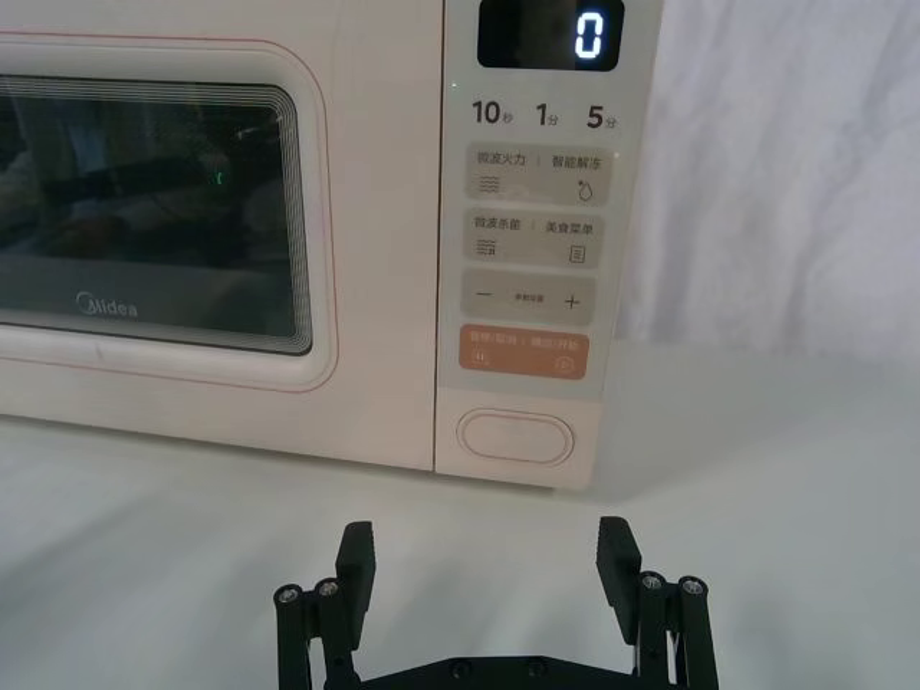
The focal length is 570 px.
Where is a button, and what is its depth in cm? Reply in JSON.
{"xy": [496, 434], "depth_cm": 28.1}
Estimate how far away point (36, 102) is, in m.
0.253
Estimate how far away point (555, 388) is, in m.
0.265
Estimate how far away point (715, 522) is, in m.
0.292
